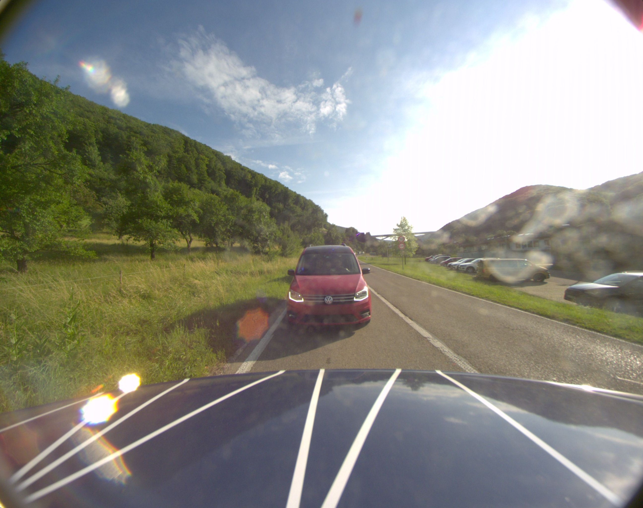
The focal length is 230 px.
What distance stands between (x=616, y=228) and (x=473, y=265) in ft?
41.2

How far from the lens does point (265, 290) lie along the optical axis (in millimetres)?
9212

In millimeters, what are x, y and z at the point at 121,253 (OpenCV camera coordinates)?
(-17957, -265, 20134)

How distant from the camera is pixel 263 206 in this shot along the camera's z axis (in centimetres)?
2461

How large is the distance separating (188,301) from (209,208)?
63.9ft

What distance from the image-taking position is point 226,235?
2751 cm

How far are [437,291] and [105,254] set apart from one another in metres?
25.3

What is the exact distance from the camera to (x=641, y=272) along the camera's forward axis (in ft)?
63.8

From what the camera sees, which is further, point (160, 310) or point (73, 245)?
point (73, 245)

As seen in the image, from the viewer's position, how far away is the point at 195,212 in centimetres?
2255

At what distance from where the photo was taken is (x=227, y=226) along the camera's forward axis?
26.6 metres

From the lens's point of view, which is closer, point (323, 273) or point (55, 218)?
point (323, 273)

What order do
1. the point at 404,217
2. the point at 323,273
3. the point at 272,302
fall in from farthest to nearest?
the point at 404,217 > the point at 272,302 > the point at 323,273

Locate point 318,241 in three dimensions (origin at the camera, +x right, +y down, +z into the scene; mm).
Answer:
(-1264, -4149, 61353)

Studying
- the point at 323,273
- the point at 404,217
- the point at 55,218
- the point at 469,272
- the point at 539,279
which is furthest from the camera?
the point at 404,217

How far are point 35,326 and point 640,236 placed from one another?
125ft

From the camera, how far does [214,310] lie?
267 inches

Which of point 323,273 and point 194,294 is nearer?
point 323,273

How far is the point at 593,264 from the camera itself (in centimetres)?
2514

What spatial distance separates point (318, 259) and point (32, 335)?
557 cm

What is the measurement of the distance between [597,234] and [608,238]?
103 cm

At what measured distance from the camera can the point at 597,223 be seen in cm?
2446

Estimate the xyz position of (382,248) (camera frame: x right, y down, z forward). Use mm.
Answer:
(15489, -1962, 58059)
